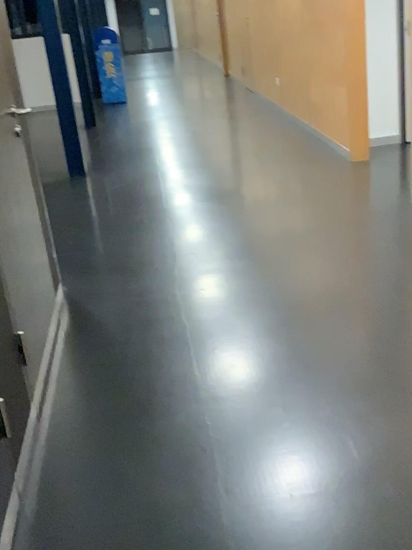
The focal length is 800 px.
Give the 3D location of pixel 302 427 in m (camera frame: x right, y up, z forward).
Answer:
(0.34, -0.53, 2.76)

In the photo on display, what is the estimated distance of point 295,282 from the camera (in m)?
4.10

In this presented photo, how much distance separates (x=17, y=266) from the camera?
3.23 metres

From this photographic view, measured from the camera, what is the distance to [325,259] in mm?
4371

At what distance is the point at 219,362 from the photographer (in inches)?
131

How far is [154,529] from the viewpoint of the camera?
230cm

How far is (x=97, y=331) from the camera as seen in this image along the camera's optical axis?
3.80 metres

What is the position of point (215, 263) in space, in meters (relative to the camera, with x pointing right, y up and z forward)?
(0.05, 0.06, 4.52)

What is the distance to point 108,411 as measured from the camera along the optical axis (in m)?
3.02

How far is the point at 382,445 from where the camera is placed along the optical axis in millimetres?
2573

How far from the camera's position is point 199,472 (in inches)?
101
